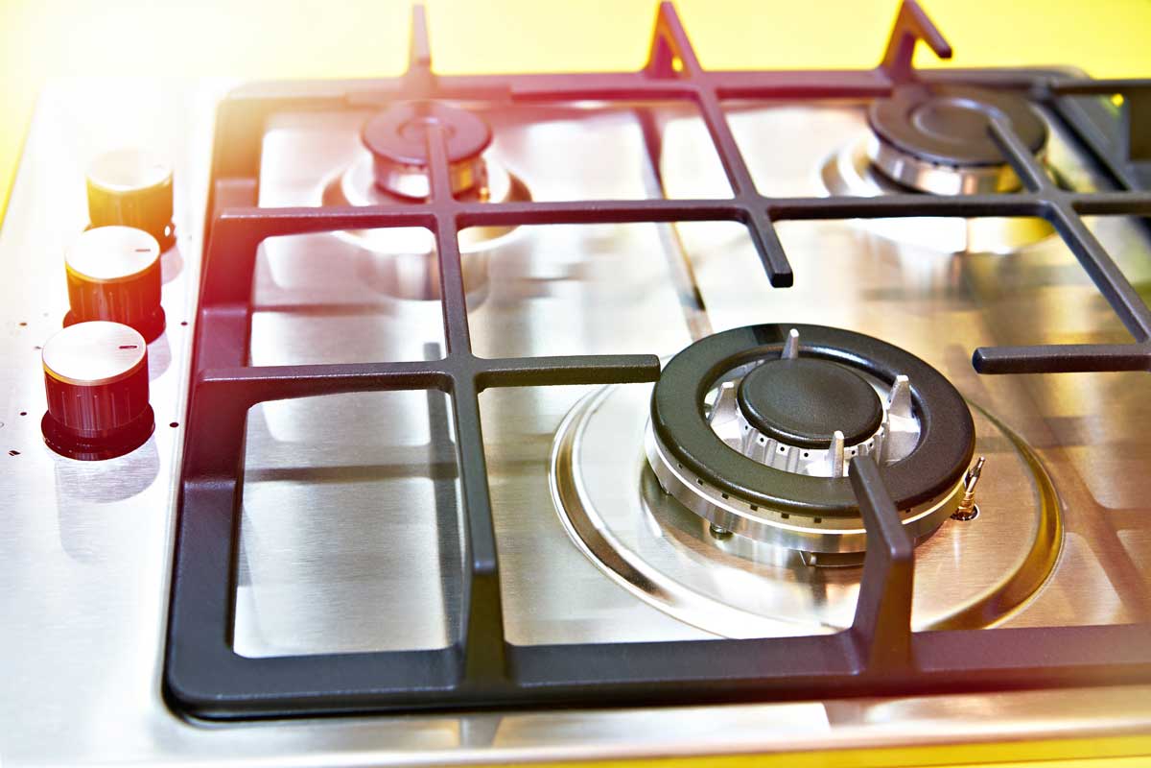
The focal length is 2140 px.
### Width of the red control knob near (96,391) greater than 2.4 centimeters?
Yes.

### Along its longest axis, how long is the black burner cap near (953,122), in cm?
9.0 centimeters.

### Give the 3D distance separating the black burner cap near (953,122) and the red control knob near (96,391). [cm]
48.2 centimeters.

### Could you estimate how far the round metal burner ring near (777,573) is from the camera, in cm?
81.5 centimeters.

